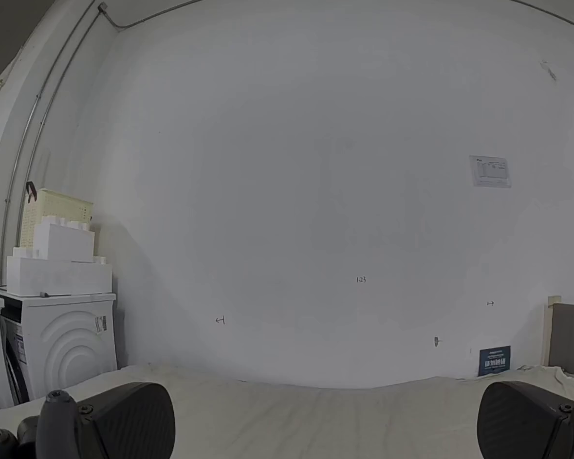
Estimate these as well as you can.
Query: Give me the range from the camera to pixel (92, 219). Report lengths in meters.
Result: 1.54 m
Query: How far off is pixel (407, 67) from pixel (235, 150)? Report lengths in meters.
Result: 1.04 m
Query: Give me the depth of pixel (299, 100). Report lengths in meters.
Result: 1.35 m
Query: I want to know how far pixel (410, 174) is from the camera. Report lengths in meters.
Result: 1.16 m
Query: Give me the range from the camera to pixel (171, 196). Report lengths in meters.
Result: 1.41 m
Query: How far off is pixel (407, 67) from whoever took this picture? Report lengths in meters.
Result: 1.26 m
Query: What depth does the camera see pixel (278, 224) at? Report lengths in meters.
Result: 1.25 m
